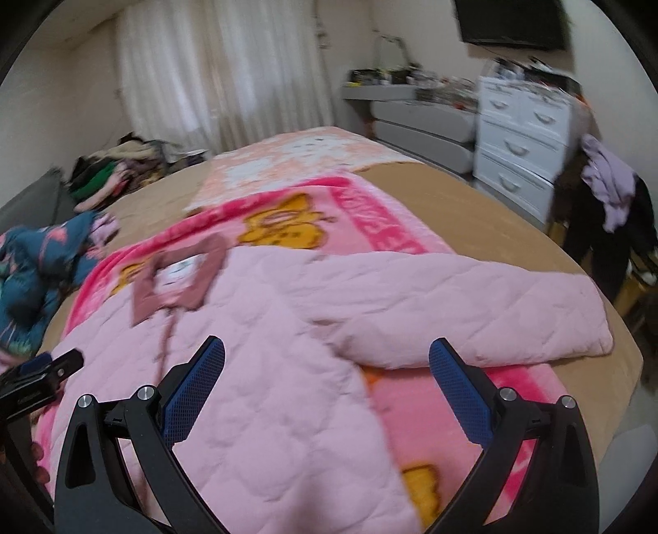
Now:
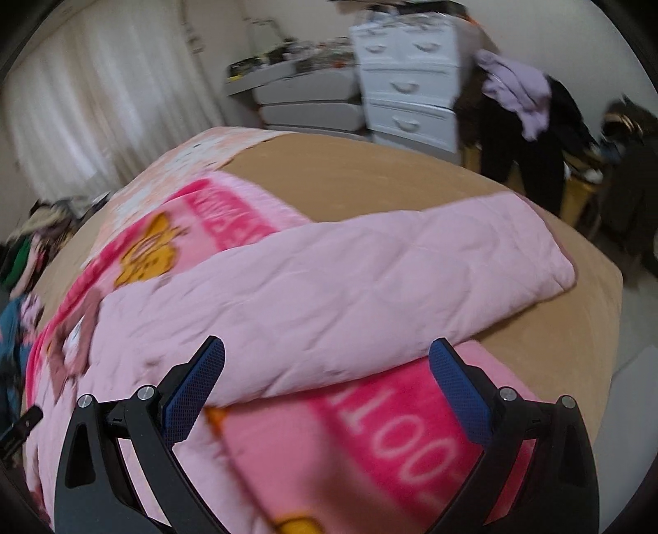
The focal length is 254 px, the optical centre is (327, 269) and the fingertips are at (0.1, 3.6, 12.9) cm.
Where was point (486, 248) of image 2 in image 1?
[567, 309]
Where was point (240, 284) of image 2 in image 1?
[416, 282]
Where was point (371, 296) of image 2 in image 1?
[503, 317]
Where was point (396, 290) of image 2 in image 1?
[516, 318]
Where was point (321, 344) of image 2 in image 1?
[476, 338]
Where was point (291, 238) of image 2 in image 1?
[449, 261]
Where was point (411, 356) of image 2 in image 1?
[518, 360]
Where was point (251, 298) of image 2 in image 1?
[425, 295]
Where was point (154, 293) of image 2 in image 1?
[311, 263]
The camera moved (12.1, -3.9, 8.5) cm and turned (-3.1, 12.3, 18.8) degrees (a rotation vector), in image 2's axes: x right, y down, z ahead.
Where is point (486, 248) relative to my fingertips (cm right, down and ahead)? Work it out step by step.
In image 1: (567, 309)
Lens distortion: too large to triangulate
Estimated depth ~ 20.2 cm
Right of the camera ~ 14.8 cm
Down from the camera ~ -2.0 cm
Offset = (right, down, depth) - fingertips = (14.8, -2.0, 20.2) - (0.1, 3.6, 12.9) = (14.7, -5.6, 7.3) cm
Between the fingers? no
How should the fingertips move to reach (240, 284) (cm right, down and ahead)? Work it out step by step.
In image 1: (416, 282)
Lens distortion: too large to triangulate
Estimated depth ~ 22.5 cm
Right of the camera ~ -8.0 cm
Down from the camera ~ 1.3 cm
Offset = (right, down, depth) - fingertips = (-8.0, 1.3, 22.5) - (0.1, 3.6, 12.9) = (-8.1, -2.3, 9.6) cm
Between the fingers? no
